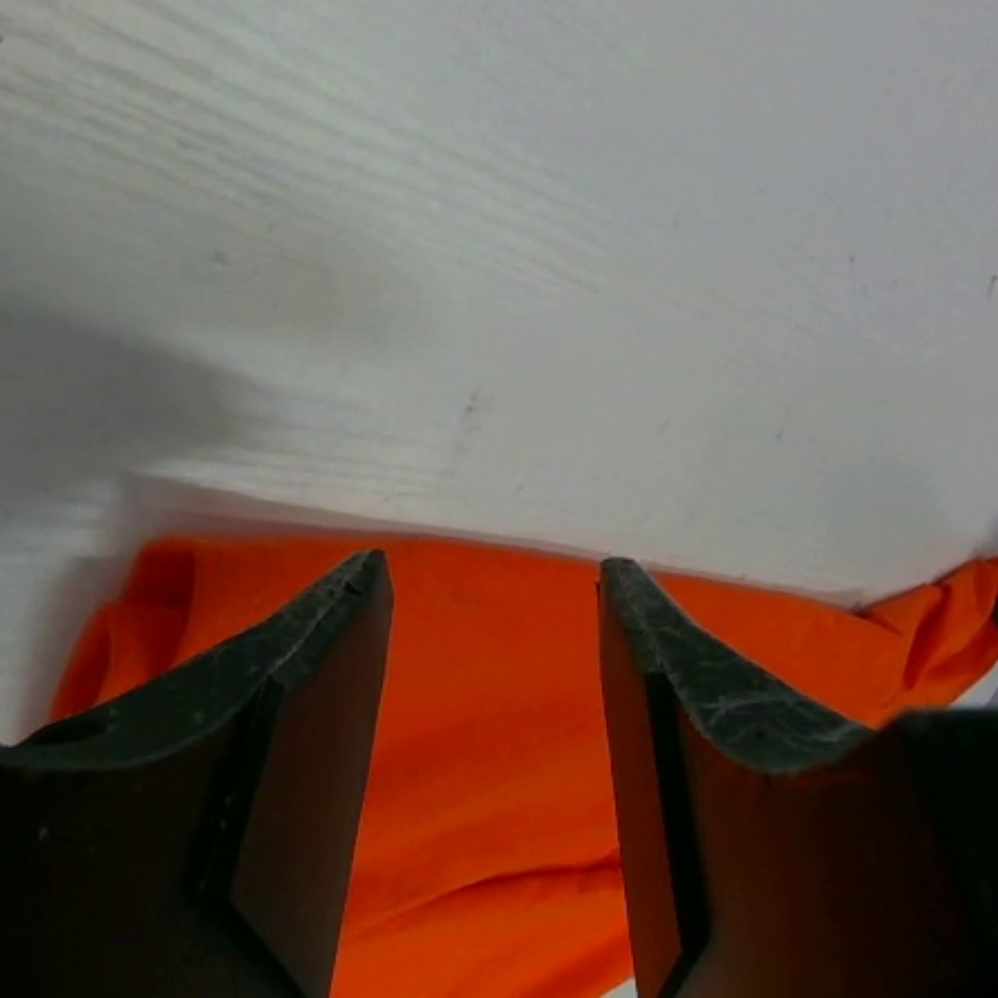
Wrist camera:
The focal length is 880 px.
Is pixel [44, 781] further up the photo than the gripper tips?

No.

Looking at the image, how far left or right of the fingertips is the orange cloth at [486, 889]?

Compared with the fingertips, the orange cloth sits off to the side by 0.007 meters to the left.

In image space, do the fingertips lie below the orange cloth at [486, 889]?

No.

